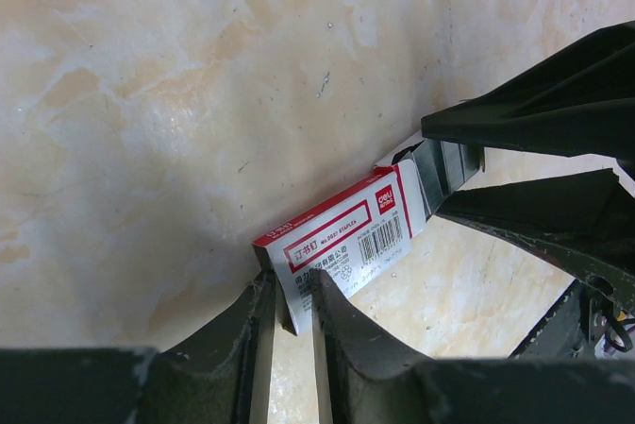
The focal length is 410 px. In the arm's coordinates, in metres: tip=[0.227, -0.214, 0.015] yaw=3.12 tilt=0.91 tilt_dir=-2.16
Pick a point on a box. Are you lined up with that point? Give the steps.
Box: at (347, 238)
Spot straight below the gripper: (291, 279)
Gap right in the image ≈ 0.024 m
Gap up in the image ≈ 0.013 m
Image right, in the arm's axes = (cos(yaw), sin(yaw)) = (cos(3.12), sin(3.12)) = (-1.000, 0.022)
Image up, in the arm's axes = (-sin(yaw), cos(yaw)) = (-0.022, -1.000)
Move = gap right × image right + gap up × image up = 0.024 × (-1.000, 0.022) + 0.013 × (-0.022, -1.000) = (-0.024, -0.012) m
New position = tip + move = (0.227, -0.214) + (-0.024, -0.012) = (0.203, -0.226) m
Length of the move = √((-0.024)² + (-0.012)²) = 0.027 m
Lined up (within 0.02 m)? 0.027 ≥ 0.02, so no
